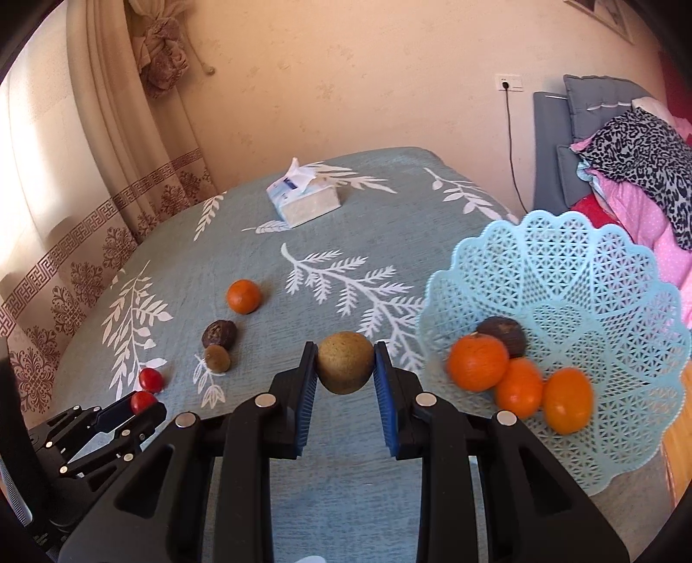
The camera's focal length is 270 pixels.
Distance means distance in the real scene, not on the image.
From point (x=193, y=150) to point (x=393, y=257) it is 1.14 metres.
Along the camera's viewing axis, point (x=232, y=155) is 1.06 metres out.
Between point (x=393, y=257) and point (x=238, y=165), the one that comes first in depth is point (x=393, y=257).
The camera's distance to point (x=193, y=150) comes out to 0.96 metres.
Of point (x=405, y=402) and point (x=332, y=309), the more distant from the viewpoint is point (x=332, y=309).
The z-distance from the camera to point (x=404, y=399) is 0.08 metres.
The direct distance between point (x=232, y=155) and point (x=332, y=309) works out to 1.13 metres.
